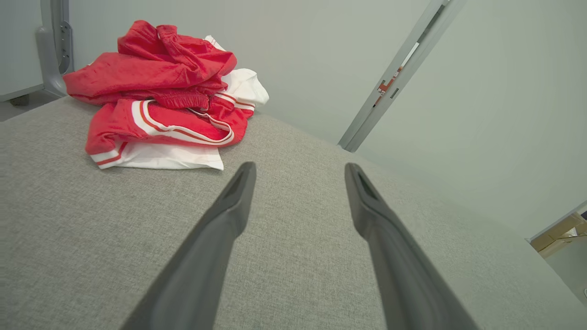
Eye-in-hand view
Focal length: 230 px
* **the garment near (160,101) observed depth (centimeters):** 28
